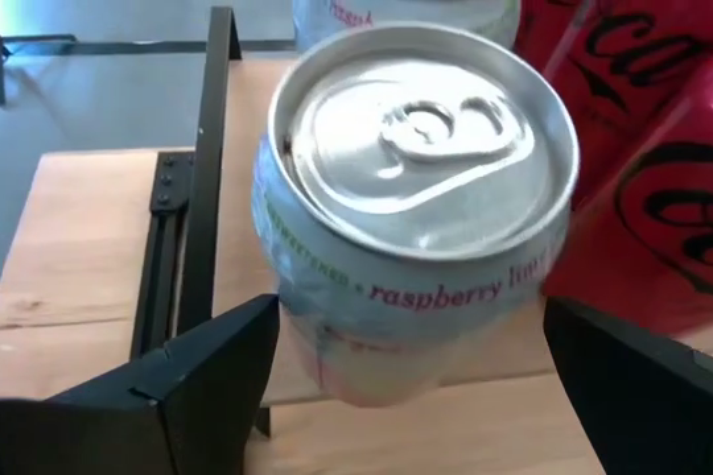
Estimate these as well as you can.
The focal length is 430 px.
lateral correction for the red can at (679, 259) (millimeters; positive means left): -77
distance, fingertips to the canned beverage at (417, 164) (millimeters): 45
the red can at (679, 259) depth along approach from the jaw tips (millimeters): 17
